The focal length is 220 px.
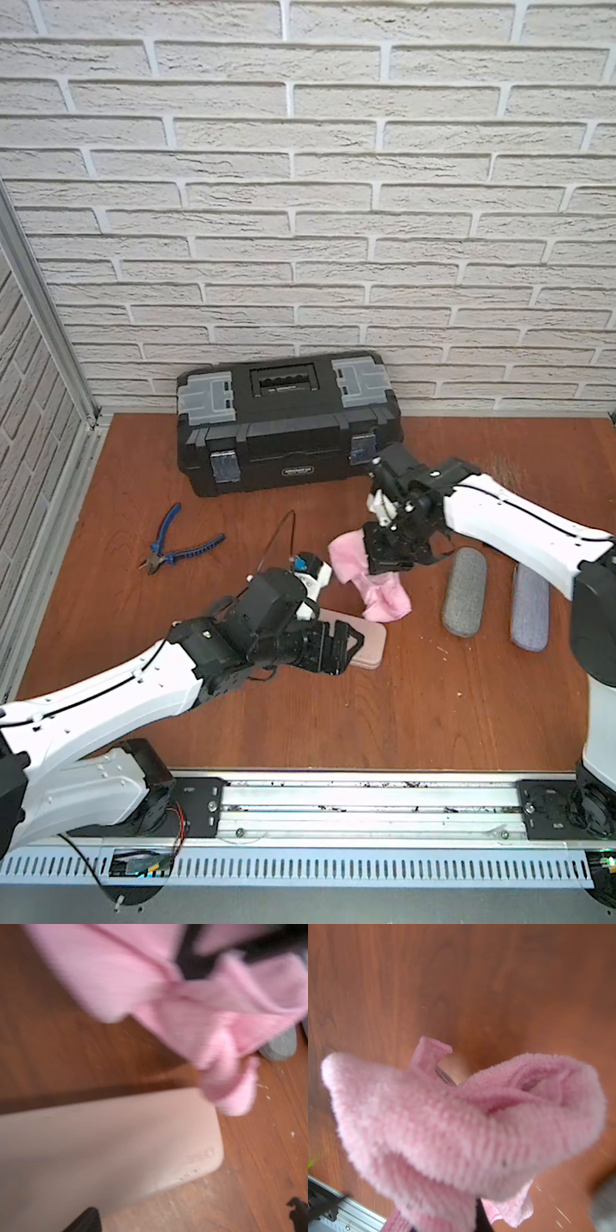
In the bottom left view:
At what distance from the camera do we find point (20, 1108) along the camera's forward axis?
0.550 feet

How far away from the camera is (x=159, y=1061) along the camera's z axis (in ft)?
0.664

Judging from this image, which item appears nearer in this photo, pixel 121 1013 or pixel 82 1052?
pixel 121 1013

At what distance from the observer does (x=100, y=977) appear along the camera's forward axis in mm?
112

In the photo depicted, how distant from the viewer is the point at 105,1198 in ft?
0.492

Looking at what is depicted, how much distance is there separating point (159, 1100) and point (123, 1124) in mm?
30

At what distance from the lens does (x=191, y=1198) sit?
18.6cm

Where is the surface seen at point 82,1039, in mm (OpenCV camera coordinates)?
(-53, -28, 188)

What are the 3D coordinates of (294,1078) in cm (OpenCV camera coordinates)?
(18.6, 0.0, 25.5)

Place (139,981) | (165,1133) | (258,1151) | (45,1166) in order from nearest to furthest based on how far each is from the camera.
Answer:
(139,981) → (45,1166) → (165,1133) → (258,1151)

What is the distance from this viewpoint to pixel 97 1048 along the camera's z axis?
189 mm

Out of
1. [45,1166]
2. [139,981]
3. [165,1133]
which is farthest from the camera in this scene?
[165,1133]

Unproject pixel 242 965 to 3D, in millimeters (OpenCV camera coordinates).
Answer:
(36, -43, 84)

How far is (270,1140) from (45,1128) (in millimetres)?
215

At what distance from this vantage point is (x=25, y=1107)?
6.64 inches

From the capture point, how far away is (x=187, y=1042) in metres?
0.122

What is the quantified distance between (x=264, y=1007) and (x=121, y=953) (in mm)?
70

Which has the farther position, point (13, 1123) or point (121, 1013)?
point (13, 1123)

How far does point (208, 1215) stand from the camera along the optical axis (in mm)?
188

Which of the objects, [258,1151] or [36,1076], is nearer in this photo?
[36,1076]

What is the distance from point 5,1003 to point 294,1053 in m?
0.305

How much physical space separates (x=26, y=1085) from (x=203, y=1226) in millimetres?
176

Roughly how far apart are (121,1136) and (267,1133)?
0.549 feet
